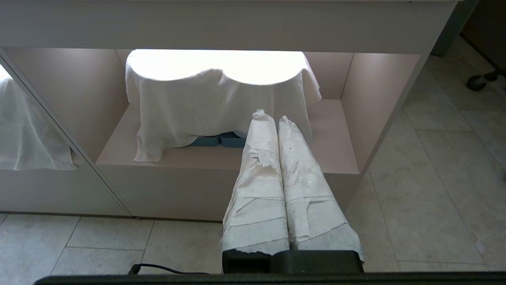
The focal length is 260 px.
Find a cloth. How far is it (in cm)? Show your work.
Position in the image: (197, 90)
Edge pixels: (139, 106), (318, 85)
Span in the image = sqrt((318 - 139)^2 + (106 - 85)^2) = 180 px
True span ≈ 51.6 cm
Depth = focal length * true span / span in the image = 260 * 51.6 / 180 = 74.5 cm
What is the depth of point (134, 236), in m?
1.052
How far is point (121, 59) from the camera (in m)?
0.909
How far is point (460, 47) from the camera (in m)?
1.894
